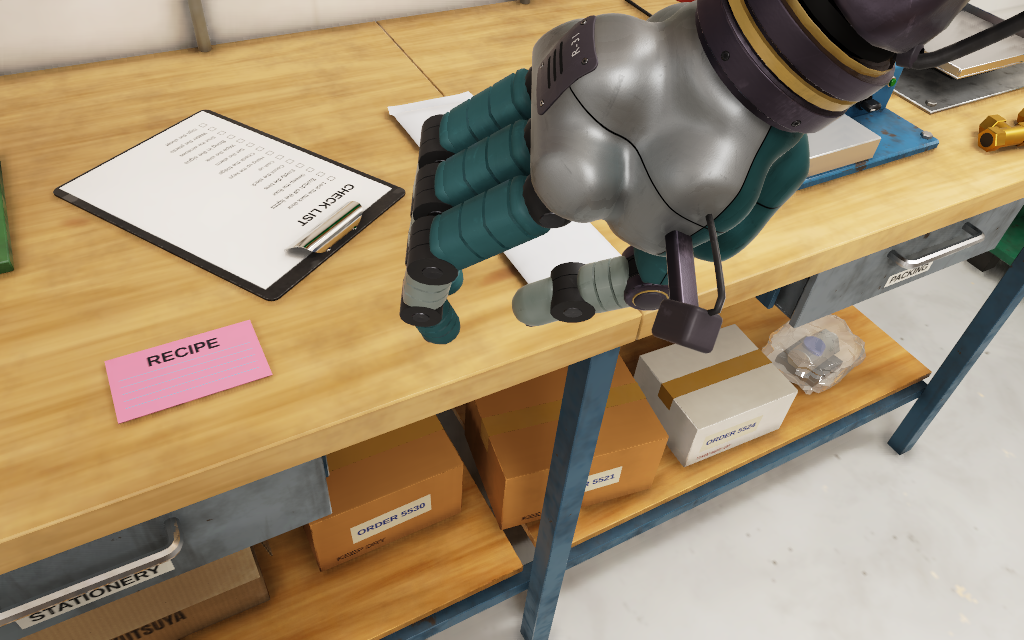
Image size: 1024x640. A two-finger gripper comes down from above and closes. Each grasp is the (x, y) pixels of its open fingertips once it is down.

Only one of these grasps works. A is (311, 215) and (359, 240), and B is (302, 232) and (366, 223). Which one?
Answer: A

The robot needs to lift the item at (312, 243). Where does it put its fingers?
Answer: [[312, 223], [348, 239]]

